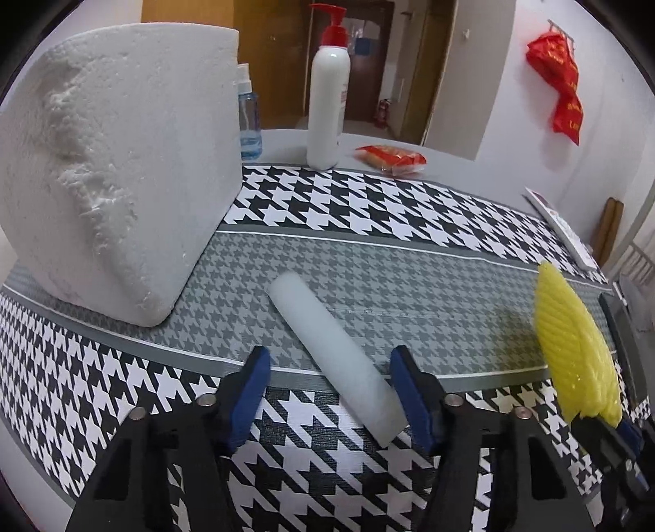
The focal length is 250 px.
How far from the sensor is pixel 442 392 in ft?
0.260

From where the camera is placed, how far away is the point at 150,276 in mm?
106

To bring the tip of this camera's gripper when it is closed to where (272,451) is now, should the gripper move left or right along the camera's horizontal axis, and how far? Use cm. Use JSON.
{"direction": "left", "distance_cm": 2.6}

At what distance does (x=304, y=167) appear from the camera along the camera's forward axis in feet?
0.875

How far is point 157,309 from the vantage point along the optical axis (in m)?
0.117

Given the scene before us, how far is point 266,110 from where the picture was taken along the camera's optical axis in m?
1.518

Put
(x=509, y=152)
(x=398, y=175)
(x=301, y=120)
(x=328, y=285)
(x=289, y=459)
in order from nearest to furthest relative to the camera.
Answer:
(x=289, y=459) < (x=328, y=285) < (x=398, y=175) < (x=509, y=152) < (x=301, y=120)

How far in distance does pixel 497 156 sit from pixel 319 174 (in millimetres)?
1240

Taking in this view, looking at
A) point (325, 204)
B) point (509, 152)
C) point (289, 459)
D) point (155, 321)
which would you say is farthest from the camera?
point (509, 152)

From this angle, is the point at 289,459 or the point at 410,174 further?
the point at 410,174

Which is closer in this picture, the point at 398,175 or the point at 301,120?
the point at 398,175

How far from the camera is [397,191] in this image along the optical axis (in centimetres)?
25.0

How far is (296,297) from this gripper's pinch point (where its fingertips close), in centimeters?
3.4

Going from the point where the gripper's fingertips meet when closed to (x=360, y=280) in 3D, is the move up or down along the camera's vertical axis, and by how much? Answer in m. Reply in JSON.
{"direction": "up", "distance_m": 0.037}

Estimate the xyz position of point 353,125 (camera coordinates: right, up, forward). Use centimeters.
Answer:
(31.8, 214.2, 288.8)

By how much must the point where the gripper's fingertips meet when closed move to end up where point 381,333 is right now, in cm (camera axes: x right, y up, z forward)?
(3.0, 0.7, 1.1)

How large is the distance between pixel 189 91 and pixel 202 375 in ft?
0.524

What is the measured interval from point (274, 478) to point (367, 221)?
7.69 inches

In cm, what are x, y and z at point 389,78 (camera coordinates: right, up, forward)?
(82.0, 279.0, 249.7)

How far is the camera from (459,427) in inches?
2.39

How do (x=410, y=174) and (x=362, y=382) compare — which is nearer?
(x=362, y=382)

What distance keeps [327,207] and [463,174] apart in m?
0.256

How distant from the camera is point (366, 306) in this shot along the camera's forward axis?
15.3cm

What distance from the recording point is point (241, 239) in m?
0.182

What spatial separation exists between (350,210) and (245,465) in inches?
8.04

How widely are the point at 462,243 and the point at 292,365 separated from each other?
181 mm

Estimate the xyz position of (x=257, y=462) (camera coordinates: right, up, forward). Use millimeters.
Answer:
(-33, -81, 91)
